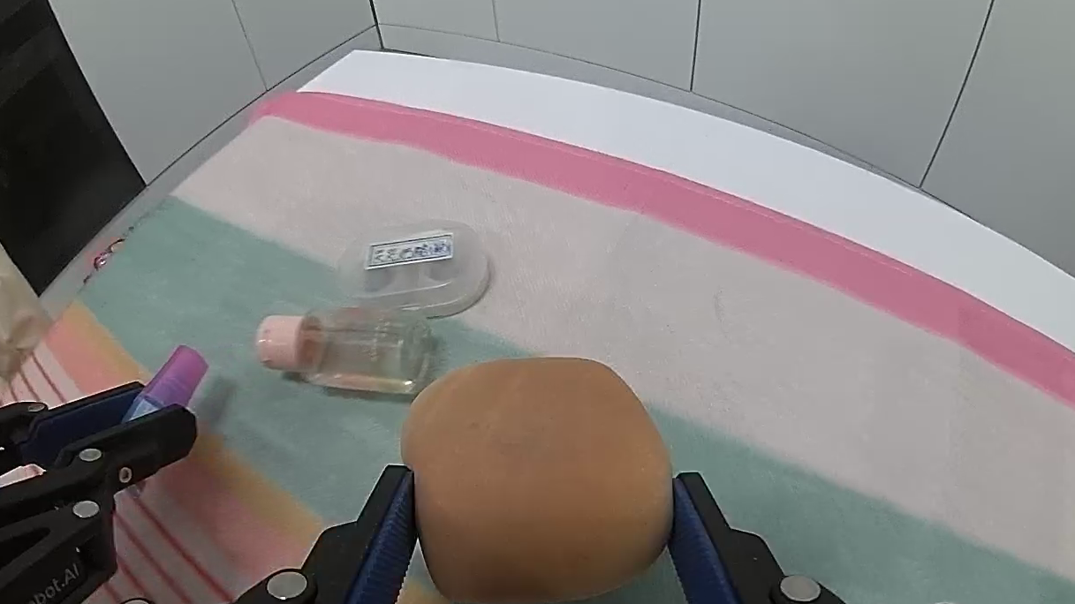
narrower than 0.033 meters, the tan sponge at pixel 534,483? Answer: No.
